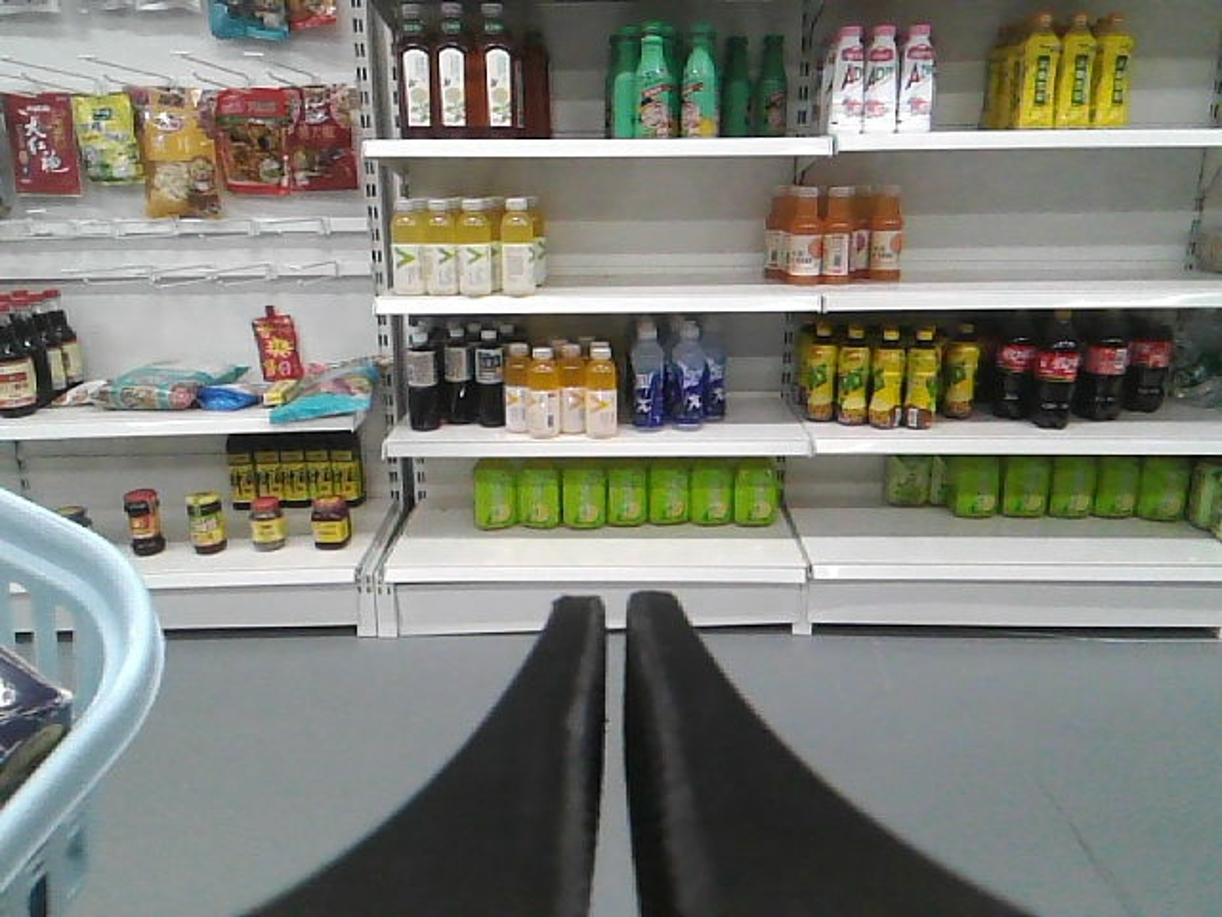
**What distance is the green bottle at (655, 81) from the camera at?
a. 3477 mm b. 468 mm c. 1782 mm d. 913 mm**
c

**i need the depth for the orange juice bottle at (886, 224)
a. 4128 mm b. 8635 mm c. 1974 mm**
c

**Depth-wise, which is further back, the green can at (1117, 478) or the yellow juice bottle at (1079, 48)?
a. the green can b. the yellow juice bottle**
a

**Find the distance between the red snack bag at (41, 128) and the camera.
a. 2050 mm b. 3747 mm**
a

